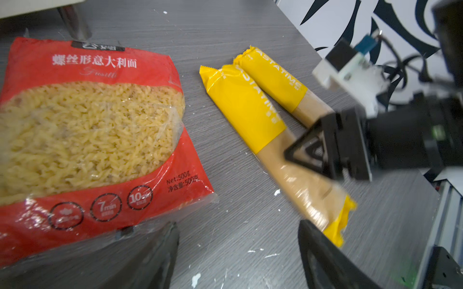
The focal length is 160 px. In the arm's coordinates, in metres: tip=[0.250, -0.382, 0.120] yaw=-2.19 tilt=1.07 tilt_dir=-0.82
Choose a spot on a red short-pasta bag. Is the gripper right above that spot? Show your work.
Red short-pasta bag: pixel (100, 164)
Spot straight below the gripper: (202, 238)
Offset right in the image ≈ -0.107 m
Offset up in the image ≈ 0.052 m
Image right, in the arm's axes = (cos(yaw), sin(yaw)) = (cos(-2.19), sin(-2.19)) = (-0.580, -0.814)
Image up, in the arm's axes = (-sin(yaw), cos(yaw)) = (0.814, -0.580)
Move = offset right * image right + offset up * image up = -0.107 * (-0.580, -0.814) + 0.052 * (0.814, -0.580) = (0.104, 0.057) m
Target = tip + move = (0.250, -0.382) + (0.104, 0.057) = (0.354, -0.325) m
Length of the move = sqrt(0.104^2 + 0.057^2) = 0.119 m
Lined up (within 0.02 m)? 0.119 >= 0.02, so no
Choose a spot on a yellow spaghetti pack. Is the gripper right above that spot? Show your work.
Yellow spaghetti pack: pixel (319, 198)
Spot straight below the gripper: (202, 238)
Offset right in the image ≈ 0.146 m
Offset up in the image ≈ 0.045 m
Image right, in the arm's axes = (cos(yaw), sin(yaw)) = (cos(-2.19), sin(-2.19)) = (-0.580, -0.814)
Image up, in the arm's axes = (-sin(yaw), cos(yaw)) = (0.814, -0.580)
Move = offset right * image right + offset up * image up = 0.146 * (-0.580, -0.814) + 0.045 * (0.814, -0.580) = (-0.048, -0.145) m
Target = tip + move = (0.250, -0.382) + (-0.048, -0.145) = (0.202, -0.527) m
Length of the move = sqrt((-0.048)^2 + (-0.145)^2) = 0.153 m
Lined up (within 0.02 m)? 0.153 >= 0.02, so no
